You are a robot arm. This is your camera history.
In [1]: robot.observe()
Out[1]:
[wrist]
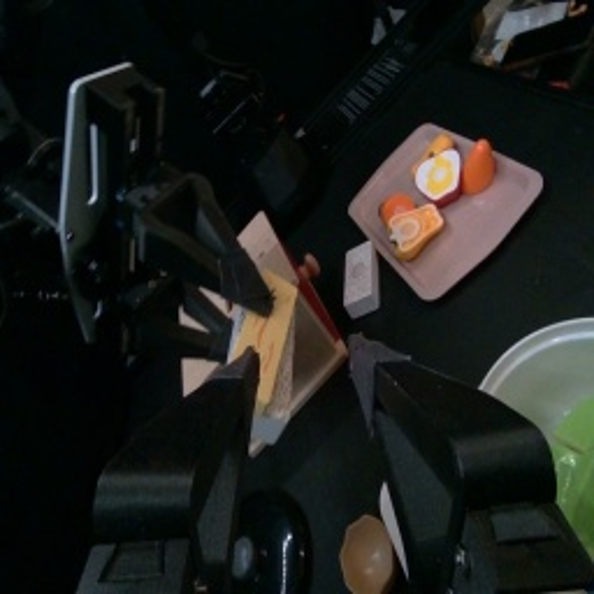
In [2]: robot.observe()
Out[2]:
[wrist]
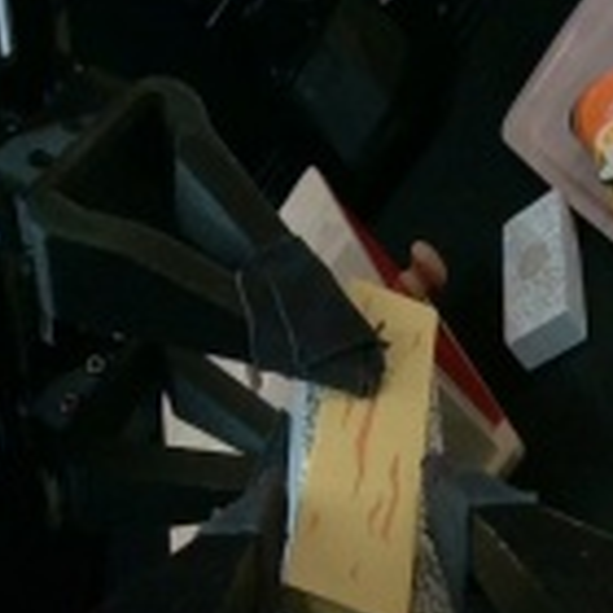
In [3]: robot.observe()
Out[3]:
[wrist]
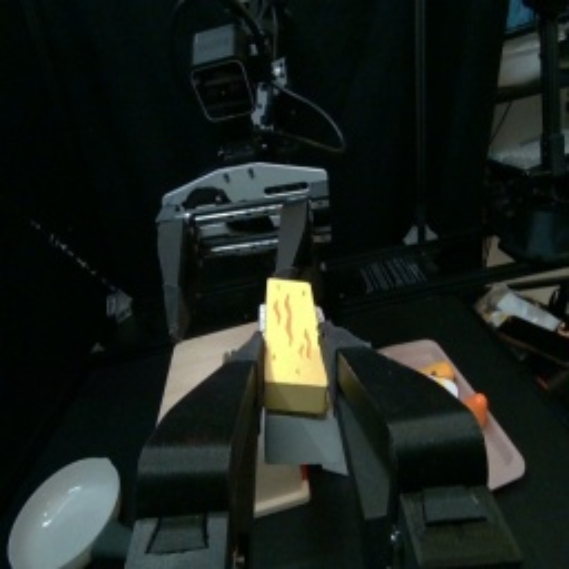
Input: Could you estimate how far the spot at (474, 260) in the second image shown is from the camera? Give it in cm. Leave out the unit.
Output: 45.9
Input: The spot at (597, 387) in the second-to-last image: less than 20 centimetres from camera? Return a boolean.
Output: false
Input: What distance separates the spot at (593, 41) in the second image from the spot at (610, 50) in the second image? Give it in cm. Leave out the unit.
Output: 2.0
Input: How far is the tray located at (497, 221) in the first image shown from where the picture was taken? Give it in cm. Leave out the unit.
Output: 38.5
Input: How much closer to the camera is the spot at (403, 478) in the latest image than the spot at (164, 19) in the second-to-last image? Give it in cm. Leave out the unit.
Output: 65.5
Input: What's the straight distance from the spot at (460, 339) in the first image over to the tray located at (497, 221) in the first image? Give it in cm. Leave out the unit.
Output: 11.3
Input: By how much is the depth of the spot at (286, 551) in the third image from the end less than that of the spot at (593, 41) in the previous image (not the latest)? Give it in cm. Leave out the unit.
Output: 13.1
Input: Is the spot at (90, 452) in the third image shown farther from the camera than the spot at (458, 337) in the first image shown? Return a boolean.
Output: true
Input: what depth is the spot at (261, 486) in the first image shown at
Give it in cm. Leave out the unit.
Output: 41.2
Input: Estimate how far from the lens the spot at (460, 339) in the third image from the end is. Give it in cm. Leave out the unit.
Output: 35.1
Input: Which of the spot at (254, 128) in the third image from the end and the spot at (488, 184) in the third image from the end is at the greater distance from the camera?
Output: spot at (254, 128) in the third image from the end
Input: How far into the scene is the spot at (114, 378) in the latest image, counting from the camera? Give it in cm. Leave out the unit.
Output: 66.3
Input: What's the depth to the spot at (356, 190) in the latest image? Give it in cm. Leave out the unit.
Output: 84.2
